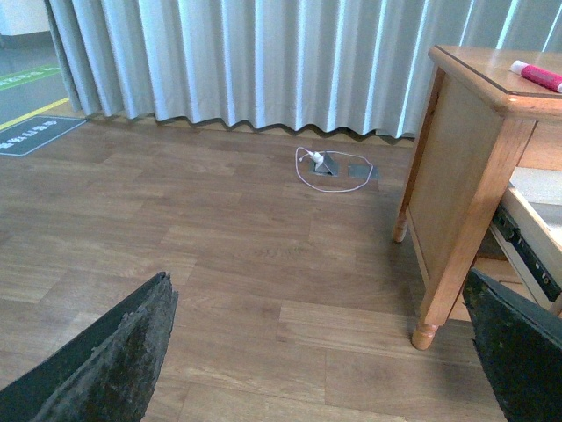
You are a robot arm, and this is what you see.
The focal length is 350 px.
Query: What's the depth of point (351, 347) in this frame? Report lengths in centimetres. Roughly is fine. Digits only.
Result: 72
Query: What is the depth value of point (218, 398)? Report lengths in centimetres. Roughly is fine. Digits only.
Result: 62
Query: how far between point (280, 384) and point (218, 398)
Report lengths in centimetres. Roughly is fine. Digits only.
Result: 11
Query: Not the pixel distance, the real one: how far is point (172, 222) from point (395, 359)? Report lengths in centimetres. Roughly is fine. Digits only.
Result: 72
Query: is point (277, 145) behind point (172, 222) depth-wise
Result: Yes
Query: In this photo, does point (395, 359) lie less than 200 centimeters from the point the shot was taken from?
Result: Yes
